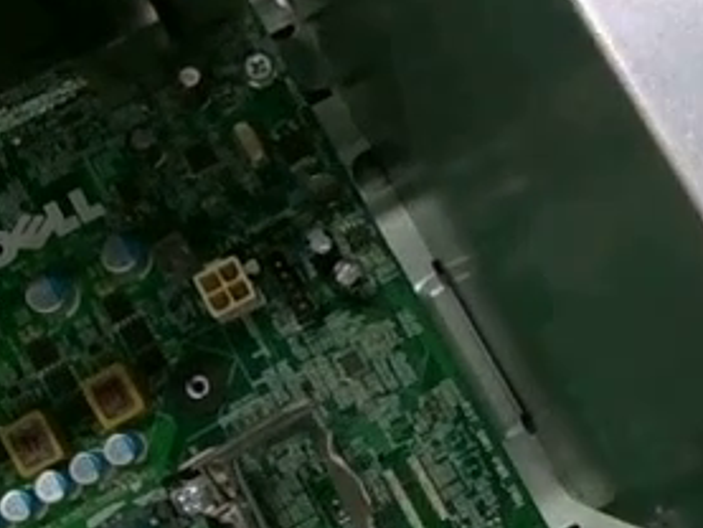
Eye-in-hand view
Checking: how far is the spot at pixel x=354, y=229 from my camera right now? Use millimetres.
It's roughly 222 mm from the lens.

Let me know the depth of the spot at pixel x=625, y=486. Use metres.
The spot at pixel x=625, y=486 sits about 0.160 m away.

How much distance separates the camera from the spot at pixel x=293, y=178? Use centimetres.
It's 22.4 cm away.

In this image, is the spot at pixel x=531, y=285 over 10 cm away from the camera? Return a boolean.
True

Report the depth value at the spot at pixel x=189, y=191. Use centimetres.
About 22.4 cm.

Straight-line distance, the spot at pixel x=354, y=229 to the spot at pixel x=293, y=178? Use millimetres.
The distance is about 18 mm.

